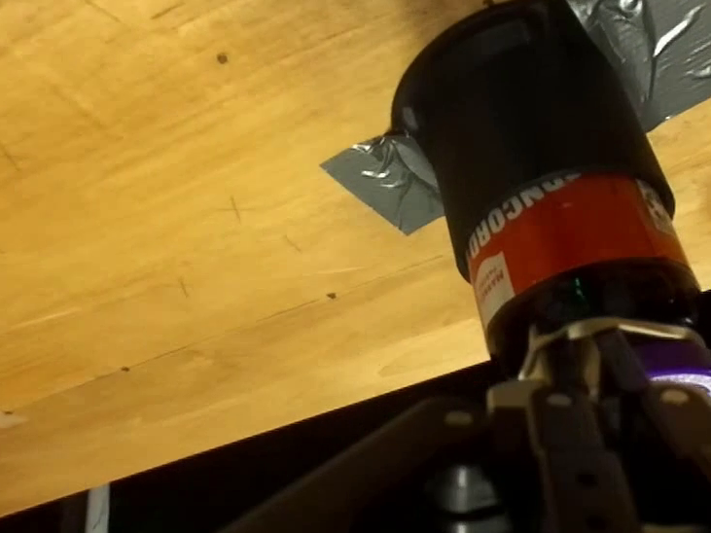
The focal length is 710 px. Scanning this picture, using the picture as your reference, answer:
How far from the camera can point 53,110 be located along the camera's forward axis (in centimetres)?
26.5

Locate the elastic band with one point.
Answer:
[591, 327]

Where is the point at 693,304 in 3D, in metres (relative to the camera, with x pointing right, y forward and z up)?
(0.104, 0.209, -0.012)

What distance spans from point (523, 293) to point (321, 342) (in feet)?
0.808

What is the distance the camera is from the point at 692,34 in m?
0.262

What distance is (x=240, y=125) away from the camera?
280 millimetres

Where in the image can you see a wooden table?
(114, 159)

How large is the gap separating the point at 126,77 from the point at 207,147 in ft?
0.139

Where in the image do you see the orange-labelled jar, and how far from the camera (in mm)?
(582,220), 211 mm

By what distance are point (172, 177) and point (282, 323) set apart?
0.453 ft

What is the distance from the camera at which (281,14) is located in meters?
0.239

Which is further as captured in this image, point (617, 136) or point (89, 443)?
point (89, 443)

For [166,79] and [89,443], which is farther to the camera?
[89,443]

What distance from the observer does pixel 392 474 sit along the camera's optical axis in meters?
0.105

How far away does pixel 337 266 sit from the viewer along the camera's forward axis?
37.3 cm

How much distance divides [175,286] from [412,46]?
0.182 m

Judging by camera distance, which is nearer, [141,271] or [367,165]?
[367,165]

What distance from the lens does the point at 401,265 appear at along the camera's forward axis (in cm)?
38.1

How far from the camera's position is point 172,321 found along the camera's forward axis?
0.400 metres

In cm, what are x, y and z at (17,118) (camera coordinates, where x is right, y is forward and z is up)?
(-11.6, 26.7, 5.2)
